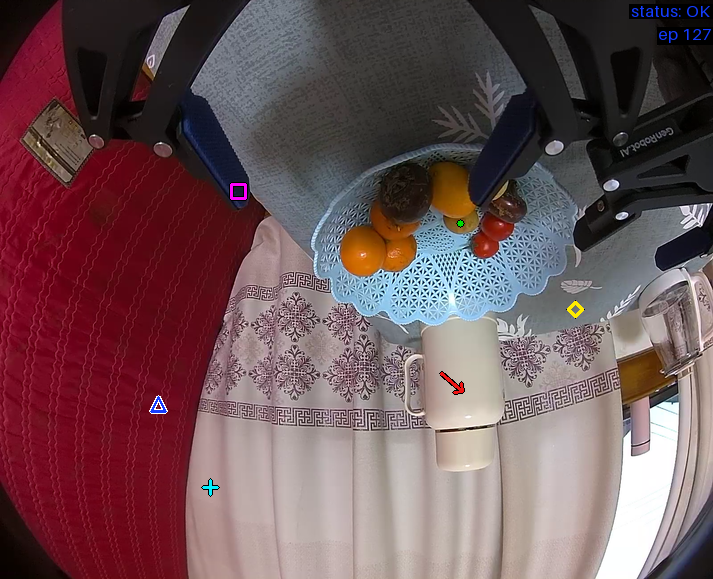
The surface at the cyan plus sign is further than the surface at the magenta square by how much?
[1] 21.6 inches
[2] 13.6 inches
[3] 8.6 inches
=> [1]
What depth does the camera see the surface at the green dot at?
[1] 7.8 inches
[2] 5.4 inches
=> [1]
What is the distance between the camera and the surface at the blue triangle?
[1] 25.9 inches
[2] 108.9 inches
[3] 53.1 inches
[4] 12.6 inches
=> [1]
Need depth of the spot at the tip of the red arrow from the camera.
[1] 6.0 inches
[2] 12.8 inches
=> [2]
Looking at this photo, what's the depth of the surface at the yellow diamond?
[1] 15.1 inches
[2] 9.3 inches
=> [1]
